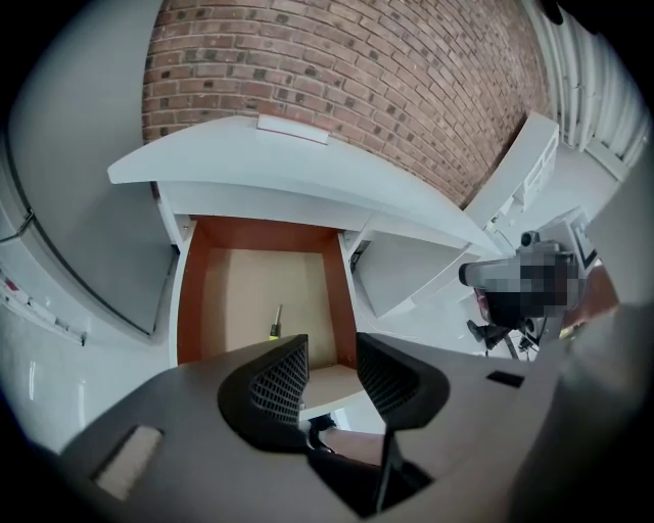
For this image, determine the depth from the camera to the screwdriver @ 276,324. ~29 centimetres
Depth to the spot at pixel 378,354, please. ~7 centimetres
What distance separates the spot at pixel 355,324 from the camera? ~26 centimetres
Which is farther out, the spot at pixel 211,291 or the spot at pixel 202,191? The spot at pixel 211,291
